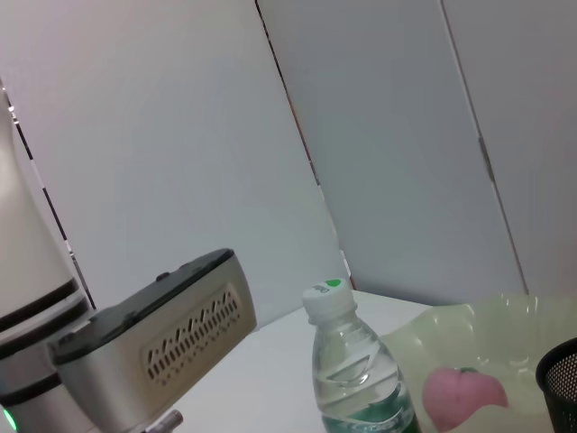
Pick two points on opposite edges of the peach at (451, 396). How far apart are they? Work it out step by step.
Physical size ≈ 6.2 cm
Endpoints: (425, 407), (496, 378)
Size in the image = √((496 − 425)² + (407 − 378)²) = 77 px
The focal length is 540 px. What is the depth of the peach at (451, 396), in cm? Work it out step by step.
Depth = focal length × physical size ÷ size in the image = 540 × 6.2 ÷ 77 = 43.5 cm
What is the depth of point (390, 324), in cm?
73.6
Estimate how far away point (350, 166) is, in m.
0.820
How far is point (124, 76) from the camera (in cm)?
81.3
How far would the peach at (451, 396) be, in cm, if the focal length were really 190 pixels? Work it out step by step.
Depth = focal length × physical size ÷ size in the image = 190 × 6.2 ÷ 77 = 15.3 cm
